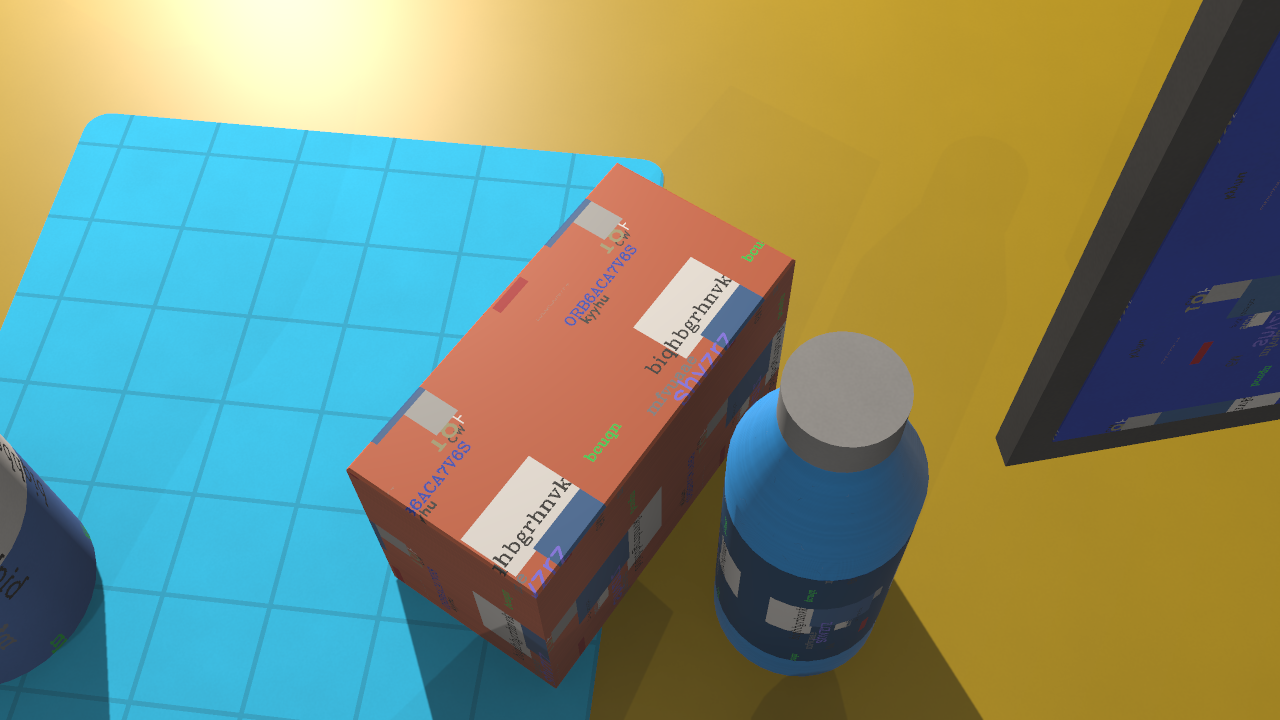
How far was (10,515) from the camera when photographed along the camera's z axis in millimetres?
366

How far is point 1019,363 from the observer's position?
464 millimetres

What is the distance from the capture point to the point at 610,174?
0.407 metres

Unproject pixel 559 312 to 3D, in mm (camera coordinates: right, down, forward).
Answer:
(-23, -13, 383)

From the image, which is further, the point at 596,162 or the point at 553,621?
the point at 596,162

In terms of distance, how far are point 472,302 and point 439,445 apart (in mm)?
124

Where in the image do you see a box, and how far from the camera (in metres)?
[577,420], 0.366 metres

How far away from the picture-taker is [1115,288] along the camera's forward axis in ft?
0.865

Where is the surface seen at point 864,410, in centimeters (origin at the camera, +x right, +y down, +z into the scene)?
(5.0, 1.1, 30.4)

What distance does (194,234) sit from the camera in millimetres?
495

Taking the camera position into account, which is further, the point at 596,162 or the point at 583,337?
the point at 596,162

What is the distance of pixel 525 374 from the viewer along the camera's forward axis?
373 millimetres

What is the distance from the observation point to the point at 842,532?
324mm

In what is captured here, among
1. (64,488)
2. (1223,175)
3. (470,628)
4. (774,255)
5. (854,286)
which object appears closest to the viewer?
(1223,175)

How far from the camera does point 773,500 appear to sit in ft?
1.072

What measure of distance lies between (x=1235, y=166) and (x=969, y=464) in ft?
0.731

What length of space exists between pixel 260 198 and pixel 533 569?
225mm

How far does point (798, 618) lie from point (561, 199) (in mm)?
200
